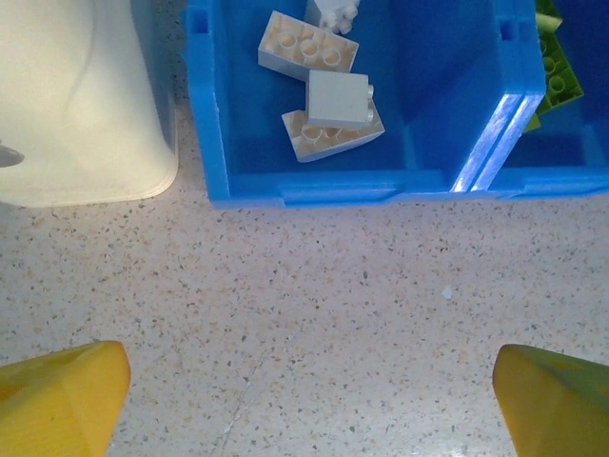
Please estimate how far the surface at [335, 49] lies from the white legos located at [335, 100]. Reply in plain English.
Answer:
0.047 m or so.
Please estimate how far the surface at [455, 248] lies from the surface at [149, 159]. Reply in plain English.
Answer:
0.217 m or so.
Please estimate how far the surface at [579, 296] lies from the surface at [93, 18]. Reply in plain English.
Answer:
0.348 m or so.
Please estimate how far the surface at [107, 402] lies from the surface at [137, 258]. Reply in plain English.
Answer:
0.175 m or so.
